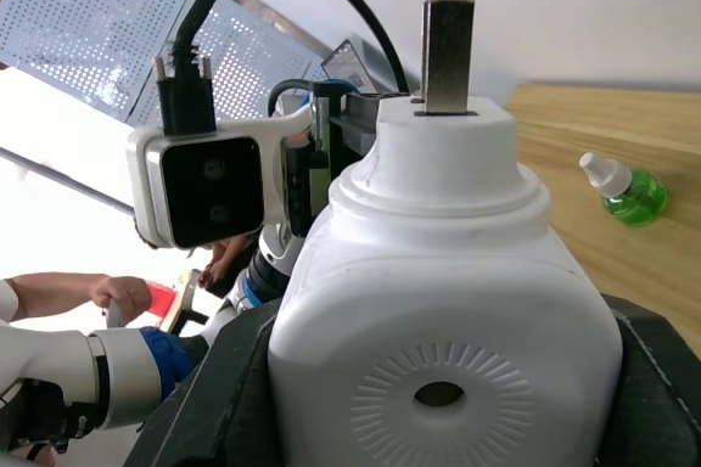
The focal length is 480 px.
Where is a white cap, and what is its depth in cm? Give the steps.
Location: (610, 176)
Endpoints: (580, 163), (629, 188)
Size in the image = √((629 - 580)² + (188 - 163)²) = 55 px
Real size ≈ 4.5 cm
Depth = focal length · real size / size in the image = 480 · 4.5 / 55 = 39.3 cm
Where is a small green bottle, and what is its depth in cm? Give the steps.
Location: (634, 195)
Endpoints: (604, 204), (636, 168)
Size in the image = √((636 - 604)² + (204 - 168)²) = 48 px
Real size ≈ 4.0 cm
Depth = focal length · real size / size in the image = 480 · 4.0 / 48 = 40.0 cm
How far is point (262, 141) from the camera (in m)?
0.192
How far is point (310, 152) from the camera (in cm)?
19.6
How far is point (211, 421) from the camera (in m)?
0.061
